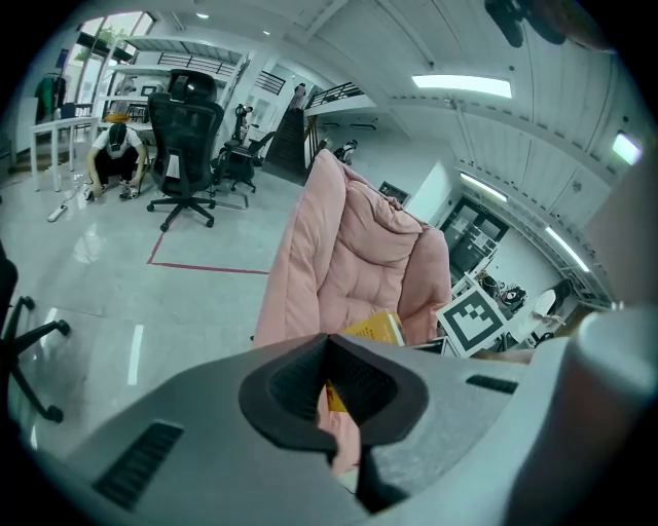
From where this photo was taken, how far away is point (311, 146) (centimeters)? Roughly is fine. Say it as you would aloud.
Answer:
four hundred fifty-one centimetres
From where this photo was taken, how far away is point (329, 137) (centimeters)? Roughly is fine. Say it as you would aloud.
Answer:
four hundred ninety-one centimetres
From where this photo was taken, how far away is point (242, 167) (centimeters)? Roughly is fine. Say it as you would aloud.
Answer:
one hundred forty-four centimetres
From where this photo was taken, how far away is point (236, 336) (centimeters)? Roughly is fine. Say it as you would aloud.
Answer:
sixty-eight centimetres
From where this photo was taken, how far away is point (238, 320) (centimeters)? Roughly is fine. Say it as you would aloud.
Answer:
seventy-five centimetres
From where this photo was taken, how far away is point (280, 221) (centimeters)? Roughly is fine. Say it as you would aloud.
Answer:
one hundred ninety centimetres
